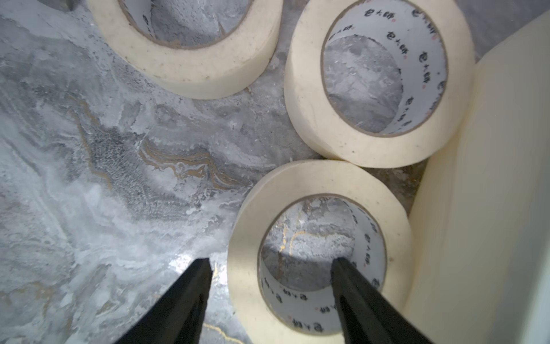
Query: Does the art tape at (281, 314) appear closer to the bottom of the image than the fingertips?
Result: Yep.
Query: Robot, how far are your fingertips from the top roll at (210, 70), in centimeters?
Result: The gap between the jaw tips and the top roll at (210, 70) is about 10.5 centimeters.
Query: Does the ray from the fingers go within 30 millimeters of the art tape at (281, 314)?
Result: Nope.
